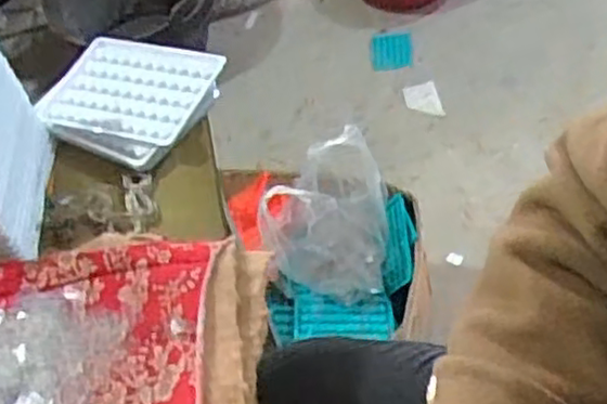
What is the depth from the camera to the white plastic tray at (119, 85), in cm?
58.8
